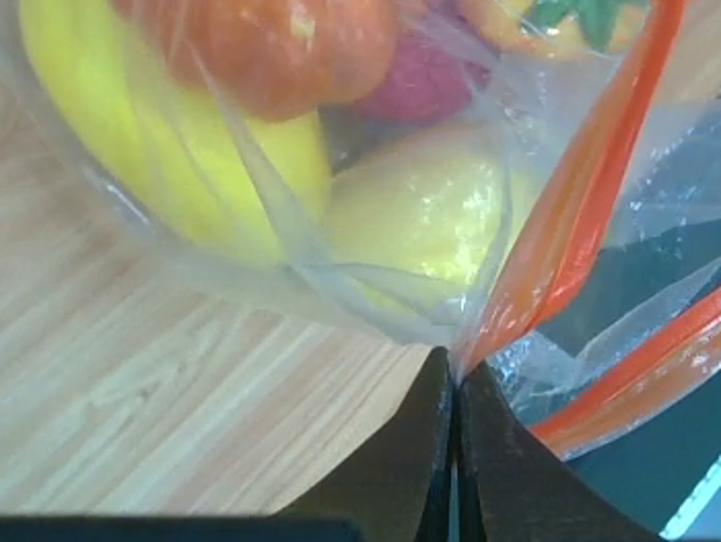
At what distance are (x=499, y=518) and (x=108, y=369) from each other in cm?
23.4

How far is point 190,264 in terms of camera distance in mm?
290

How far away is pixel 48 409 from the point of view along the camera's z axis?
0.924 ft

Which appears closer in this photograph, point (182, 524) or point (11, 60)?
point (182, 524)

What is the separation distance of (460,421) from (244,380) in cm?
20.3

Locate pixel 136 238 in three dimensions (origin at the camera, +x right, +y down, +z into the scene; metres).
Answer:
(-0.075, -0.011, 0.285)

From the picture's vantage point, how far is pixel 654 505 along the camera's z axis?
0.35 m

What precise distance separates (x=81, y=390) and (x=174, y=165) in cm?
10.1

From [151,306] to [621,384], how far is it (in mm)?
182

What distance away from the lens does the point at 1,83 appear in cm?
26.9

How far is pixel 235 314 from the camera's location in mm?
297

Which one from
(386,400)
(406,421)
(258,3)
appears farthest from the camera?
(386,400)

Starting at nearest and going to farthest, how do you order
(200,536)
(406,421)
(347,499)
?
(200,536)
(347,499)
(406,421)

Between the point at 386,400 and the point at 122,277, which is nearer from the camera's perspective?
the point at 122,277

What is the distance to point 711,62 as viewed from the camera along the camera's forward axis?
351 mm

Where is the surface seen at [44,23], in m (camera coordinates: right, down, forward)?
(-0.082, -0.064, 0.218)

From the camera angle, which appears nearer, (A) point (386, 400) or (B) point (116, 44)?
(B) point (116, 44)

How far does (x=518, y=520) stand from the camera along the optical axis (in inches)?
2.87

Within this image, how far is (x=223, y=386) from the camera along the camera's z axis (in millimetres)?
298

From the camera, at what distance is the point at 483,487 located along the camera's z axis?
8.3 cm

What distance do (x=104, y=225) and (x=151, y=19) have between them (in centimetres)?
9.8

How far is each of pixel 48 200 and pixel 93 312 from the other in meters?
0.04

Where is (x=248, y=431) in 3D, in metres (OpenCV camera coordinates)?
(-0.040, 0.059, 0.302)
